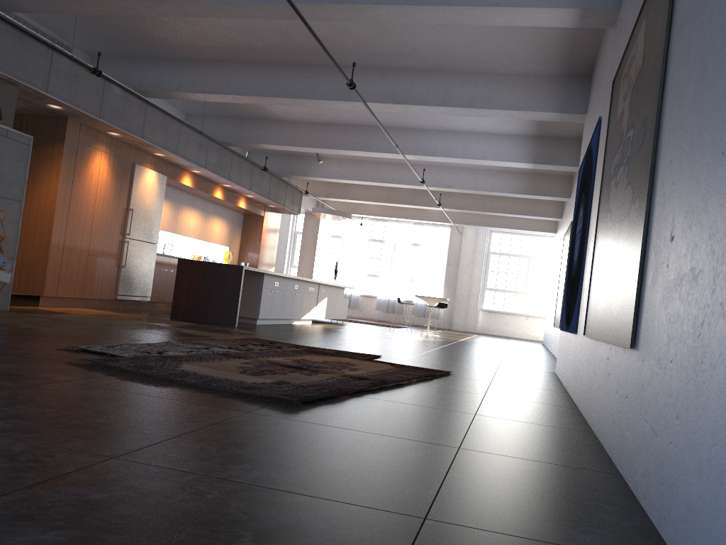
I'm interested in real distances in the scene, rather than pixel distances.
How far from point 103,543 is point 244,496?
517 millimetres

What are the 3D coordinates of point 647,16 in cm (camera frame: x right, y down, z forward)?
(152, -159, 369)

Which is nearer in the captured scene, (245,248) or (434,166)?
(434,166)

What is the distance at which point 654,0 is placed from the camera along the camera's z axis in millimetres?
3495

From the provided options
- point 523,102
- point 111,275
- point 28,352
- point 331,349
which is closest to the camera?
point 28,352

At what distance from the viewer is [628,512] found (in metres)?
2.30

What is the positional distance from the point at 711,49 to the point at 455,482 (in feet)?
5.92

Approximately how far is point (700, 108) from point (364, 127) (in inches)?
401

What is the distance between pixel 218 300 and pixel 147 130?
9.49 feet

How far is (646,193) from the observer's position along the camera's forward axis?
9.97 ft

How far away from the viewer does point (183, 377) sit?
4.04 metres

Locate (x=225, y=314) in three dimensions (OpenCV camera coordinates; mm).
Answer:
(-2589, 448, 9875)

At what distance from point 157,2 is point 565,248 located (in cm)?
956

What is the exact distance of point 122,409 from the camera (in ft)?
9.70

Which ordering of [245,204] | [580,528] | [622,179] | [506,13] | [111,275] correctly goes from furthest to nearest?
[245,204] → [111,275] → [506,13] → [622,179] → [580,528]

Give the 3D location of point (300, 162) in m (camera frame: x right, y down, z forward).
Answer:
(-2.19, -3.03, 15.34)

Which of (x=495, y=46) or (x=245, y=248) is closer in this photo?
(x=495, y=46)

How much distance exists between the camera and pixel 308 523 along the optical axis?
1.79 meters

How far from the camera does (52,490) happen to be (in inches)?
70.8

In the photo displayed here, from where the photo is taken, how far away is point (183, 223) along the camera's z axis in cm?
1318

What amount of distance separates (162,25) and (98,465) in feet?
25.7

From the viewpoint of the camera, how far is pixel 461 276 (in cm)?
2276

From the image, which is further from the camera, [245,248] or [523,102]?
[245,248]
